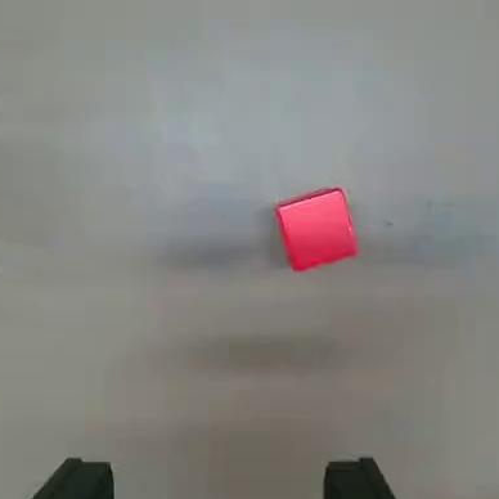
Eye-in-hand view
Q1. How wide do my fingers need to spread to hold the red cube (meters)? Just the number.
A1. 0.048

